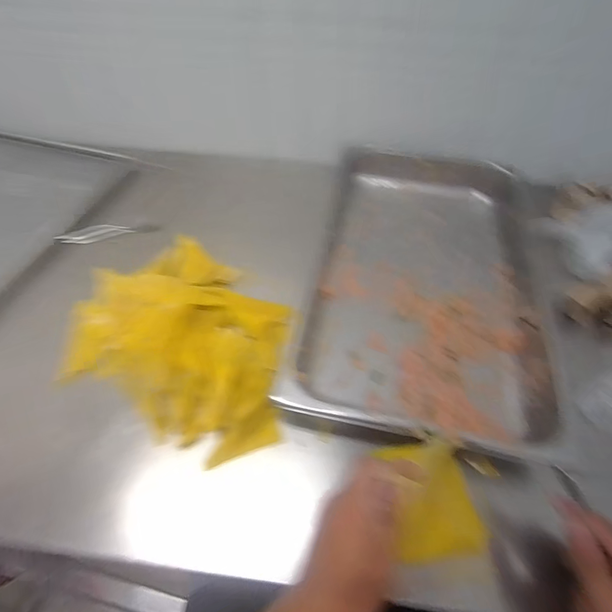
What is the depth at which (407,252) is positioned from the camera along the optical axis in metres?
0.597

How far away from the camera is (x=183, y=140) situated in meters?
0.822

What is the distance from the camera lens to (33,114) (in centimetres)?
77.0

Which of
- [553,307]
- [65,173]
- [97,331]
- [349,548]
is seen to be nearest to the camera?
[349,548]

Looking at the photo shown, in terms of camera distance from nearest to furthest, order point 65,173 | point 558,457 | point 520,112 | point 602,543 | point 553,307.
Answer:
point 602,543, point 558,457, point 553,307, point 520,112, point 65,173

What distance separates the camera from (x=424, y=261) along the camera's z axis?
1.912 feet

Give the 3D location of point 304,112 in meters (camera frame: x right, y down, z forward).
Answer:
(-0.003, -0.407, 0.729)

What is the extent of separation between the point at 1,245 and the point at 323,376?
56.4 cm

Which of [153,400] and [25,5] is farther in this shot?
[25,5]

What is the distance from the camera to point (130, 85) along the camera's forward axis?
772mm

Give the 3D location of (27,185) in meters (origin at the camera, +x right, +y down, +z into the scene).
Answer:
(-0.544, -0.236, 0.677)

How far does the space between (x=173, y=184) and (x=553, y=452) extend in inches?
33.22

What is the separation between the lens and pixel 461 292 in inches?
21.03

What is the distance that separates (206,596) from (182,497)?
0.459 ft

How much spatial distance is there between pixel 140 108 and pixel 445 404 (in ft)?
2.900

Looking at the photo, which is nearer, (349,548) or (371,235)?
(349,548)

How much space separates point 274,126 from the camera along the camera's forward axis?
76.5 cm

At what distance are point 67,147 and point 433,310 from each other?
875 mm

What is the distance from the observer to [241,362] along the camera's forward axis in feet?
1.337

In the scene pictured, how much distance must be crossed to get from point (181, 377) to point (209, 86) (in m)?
0.682

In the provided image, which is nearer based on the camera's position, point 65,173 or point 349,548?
point 349,548

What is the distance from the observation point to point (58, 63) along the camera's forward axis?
73.5cm

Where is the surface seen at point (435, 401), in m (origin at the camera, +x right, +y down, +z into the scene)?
(0.152, 0.112, 0.407)
